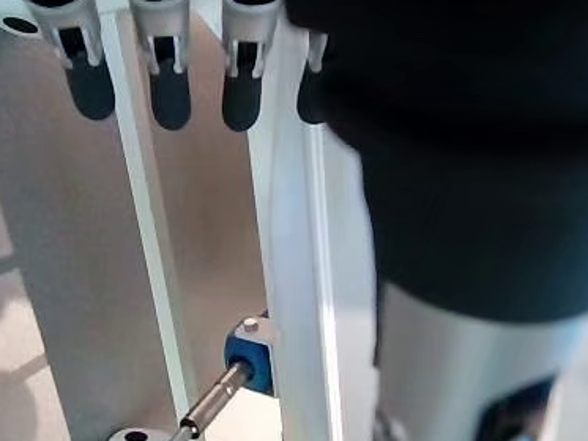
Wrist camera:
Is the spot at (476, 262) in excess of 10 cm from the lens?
No.

